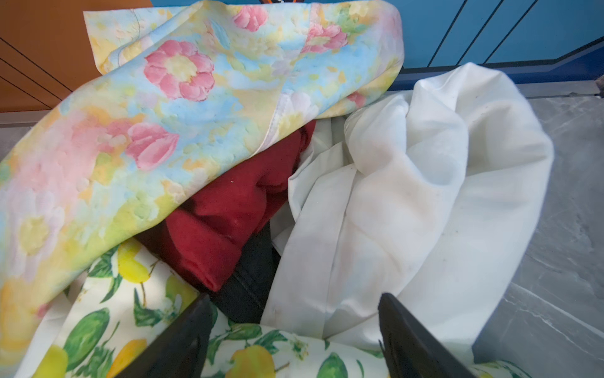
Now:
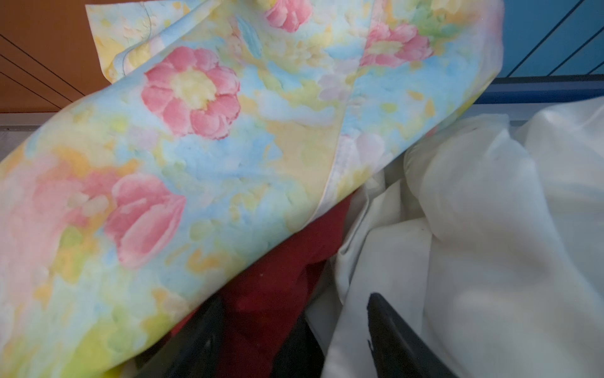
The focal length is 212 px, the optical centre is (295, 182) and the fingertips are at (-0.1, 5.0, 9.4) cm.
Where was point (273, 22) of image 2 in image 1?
[239, 24]
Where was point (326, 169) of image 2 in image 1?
[270, 113]
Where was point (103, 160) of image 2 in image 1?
[119, 114]
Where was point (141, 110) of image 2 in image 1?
[144, 81]
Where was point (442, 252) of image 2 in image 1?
[361, 179]
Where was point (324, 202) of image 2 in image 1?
[270, 133]
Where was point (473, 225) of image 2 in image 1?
[372, 152]
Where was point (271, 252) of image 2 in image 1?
[238, 166]
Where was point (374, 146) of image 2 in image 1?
[303, 100]
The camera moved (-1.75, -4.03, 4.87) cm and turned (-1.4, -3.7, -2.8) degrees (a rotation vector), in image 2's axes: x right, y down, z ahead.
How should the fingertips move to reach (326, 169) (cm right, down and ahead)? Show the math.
Same point in image 1: (270, 113)
Lens distortion: small, but non-square pixels can throw off triangulation
Depth ≈ 8.6 cm
Right of the camera = (x - centre x) · depth / focal length = (326 - 295) · 8.6 / 212 = 1.3 cm
Down from the camera = (y - centre y) · depth / focal length = (169 - 182) · 8.6 / 212 = -0.5 cm
From the fingertips = (right, down, depth) - fingertips = (1.3, -0.5, 8.6) - (-0.1, 5.0, 9.4) = (1.4, -5.5, -0.8) cm
Is that point where the fingertips would close? no
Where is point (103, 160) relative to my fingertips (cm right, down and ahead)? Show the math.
Same point in image 1: (119, 114)
Lens distortion: small, but non-square pixels can throw off triangulation
Depth ≈ 9.0 cm
Right of the camera = (x - centre x) · depth / focal length = (103 - 295) · 9.0 / 212 = -8.2 cm
Down from the camera = (y - centre y) · depth / focal length = (160 - 182) · 9.0 / 212 = -0.9 cm
From the fingertips = (right, down, depth) - fingertips = (-8.2, -0.9, 9.0) - (-0.1, 5.0, 9.4) = (-8.1, -5.9, -0.4) cm
Is that point where the fingertips would close? no
